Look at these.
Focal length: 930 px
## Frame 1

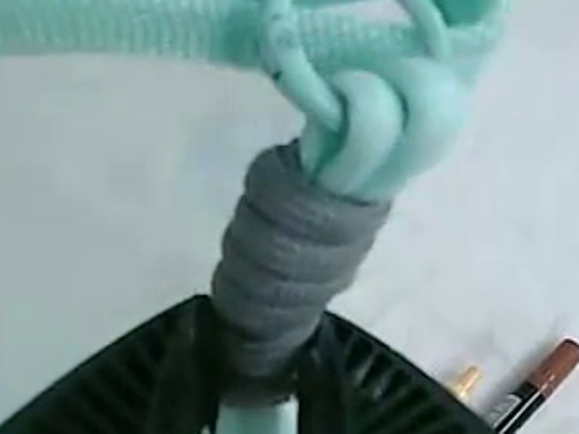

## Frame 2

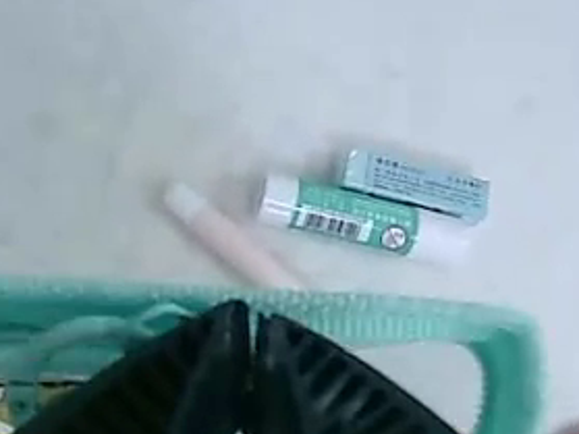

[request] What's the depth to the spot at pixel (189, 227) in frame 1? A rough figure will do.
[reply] approximately 0.32 m
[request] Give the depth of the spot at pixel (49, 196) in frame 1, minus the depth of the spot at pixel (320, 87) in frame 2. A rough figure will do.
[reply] -0.05 m
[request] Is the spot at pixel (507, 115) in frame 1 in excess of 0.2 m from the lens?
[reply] yep
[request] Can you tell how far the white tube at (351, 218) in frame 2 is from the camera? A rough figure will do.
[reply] approximately 0.34 m
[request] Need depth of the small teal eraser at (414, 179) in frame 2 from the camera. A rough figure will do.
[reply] approximately 0.35 m
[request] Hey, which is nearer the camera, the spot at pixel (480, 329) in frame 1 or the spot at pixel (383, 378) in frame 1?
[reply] the spot at pixel (383, 378) in frame 1
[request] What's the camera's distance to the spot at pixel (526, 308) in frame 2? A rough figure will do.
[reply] approximately 0.37 m
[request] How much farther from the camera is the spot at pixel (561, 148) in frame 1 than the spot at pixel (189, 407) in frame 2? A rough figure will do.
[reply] 0.25 m
